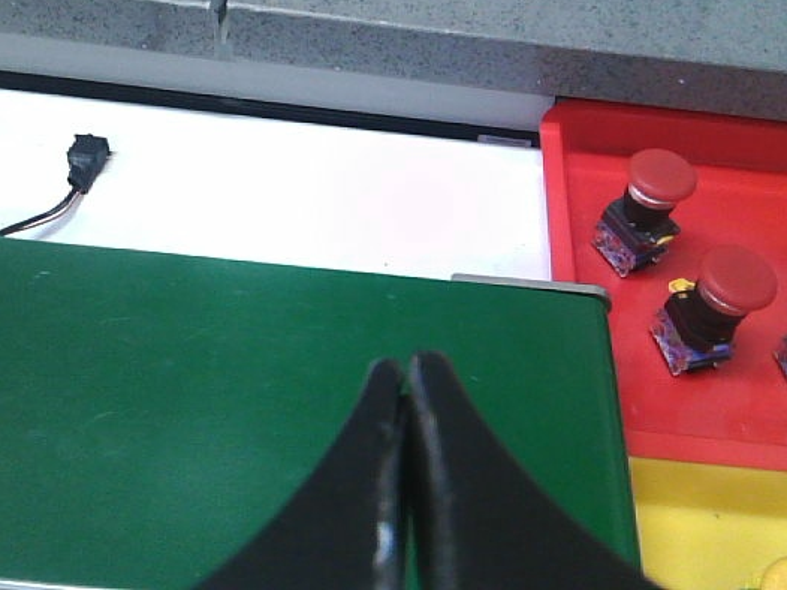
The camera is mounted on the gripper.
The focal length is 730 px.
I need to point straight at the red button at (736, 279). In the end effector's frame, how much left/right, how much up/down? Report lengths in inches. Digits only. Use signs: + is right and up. (+6.4, -3.4)
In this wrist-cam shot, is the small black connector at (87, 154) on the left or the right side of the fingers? left
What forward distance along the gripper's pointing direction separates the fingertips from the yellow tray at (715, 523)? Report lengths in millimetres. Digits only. 182
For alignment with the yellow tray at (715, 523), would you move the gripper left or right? right
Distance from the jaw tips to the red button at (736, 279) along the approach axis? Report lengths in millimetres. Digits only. 226
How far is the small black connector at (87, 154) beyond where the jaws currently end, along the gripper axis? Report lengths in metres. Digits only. 0.362
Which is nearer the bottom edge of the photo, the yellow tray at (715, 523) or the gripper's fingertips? the yellow tray at (715, 523)
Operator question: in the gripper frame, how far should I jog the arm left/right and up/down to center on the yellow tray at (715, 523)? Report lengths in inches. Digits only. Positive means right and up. (+5.9, -7.7)
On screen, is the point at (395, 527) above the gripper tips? no
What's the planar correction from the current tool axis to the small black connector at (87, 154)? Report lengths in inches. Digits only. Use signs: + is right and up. (-8.0, -2.4)
